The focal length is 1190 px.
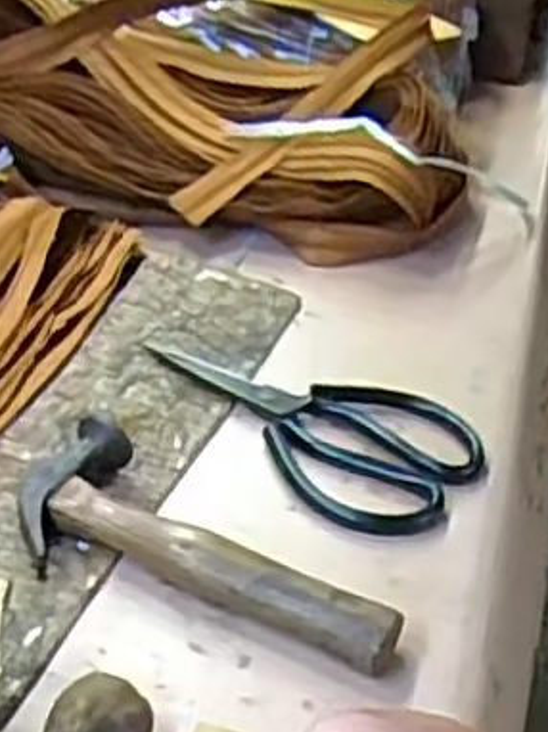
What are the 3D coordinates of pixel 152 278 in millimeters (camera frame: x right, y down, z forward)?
(-80, -56, 782)

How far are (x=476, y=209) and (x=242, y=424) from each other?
33.4 cm

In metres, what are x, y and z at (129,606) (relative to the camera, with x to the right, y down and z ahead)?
(-0.068, 0.114, 0.552)

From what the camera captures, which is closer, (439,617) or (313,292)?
(439,617)

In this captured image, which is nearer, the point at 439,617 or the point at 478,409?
the point at 439,617

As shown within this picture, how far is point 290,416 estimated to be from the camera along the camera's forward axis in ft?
2.204

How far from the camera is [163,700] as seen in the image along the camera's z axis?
20.12 inches

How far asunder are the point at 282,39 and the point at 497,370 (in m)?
0.327

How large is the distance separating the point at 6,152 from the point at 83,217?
9.0 cm

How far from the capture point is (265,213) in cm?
81.9

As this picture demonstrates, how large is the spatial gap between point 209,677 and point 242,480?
131 mm

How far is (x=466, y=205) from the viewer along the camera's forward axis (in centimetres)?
91.0

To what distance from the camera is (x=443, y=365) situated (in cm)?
72.6

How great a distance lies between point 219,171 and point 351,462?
0.902 feet

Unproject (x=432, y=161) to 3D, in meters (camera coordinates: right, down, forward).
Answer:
(0.104, -0.133, 0.804)

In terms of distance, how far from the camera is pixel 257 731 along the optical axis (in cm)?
50.6

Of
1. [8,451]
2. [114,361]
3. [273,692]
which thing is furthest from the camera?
[114,361]

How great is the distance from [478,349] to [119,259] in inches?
9.33

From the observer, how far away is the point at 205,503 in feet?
2.001

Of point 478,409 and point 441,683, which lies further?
point 478,409

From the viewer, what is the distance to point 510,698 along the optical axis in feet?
1.835

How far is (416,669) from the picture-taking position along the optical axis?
0.541 m

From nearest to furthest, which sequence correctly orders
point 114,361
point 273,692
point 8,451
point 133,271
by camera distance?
point 273,692
point 8,451
point 114,361
point 133,271
